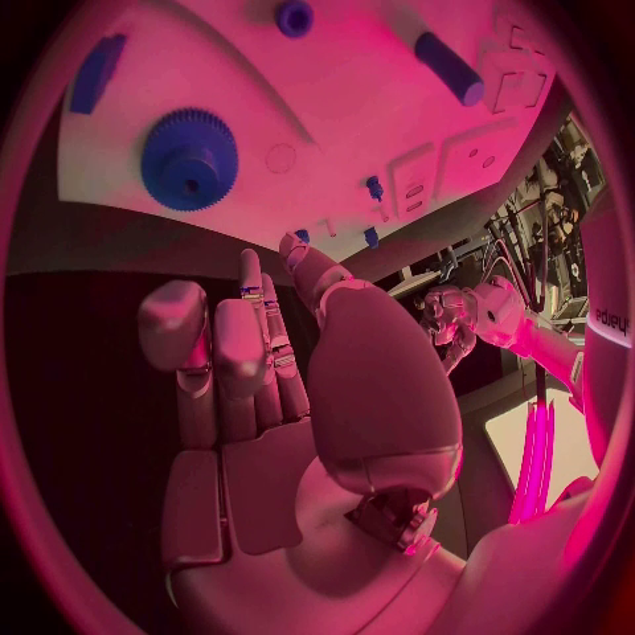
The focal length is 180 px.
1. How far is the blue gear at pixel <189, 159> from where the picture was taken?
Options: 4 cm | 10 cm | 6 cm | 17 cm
6 cm
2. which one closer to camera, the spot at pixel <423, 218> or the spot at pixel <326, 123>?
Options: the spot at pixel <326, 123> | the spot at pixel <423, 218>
the spot at pixel <326, 123>
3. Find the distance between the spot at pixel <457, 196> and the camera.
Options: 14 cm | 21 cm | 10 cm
21 cm
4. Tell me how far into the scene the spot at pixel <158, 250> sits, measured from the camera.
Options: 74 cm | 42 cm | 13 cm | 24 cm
13 cm
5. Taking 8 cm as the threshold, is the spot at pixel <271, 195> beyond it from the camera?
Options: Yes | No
Yes
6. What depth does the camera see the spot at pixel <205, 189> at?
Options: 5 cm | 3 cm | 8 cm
8 cm
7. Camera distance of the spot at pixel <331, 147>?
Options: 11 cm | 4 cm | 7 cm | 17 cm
11 cm
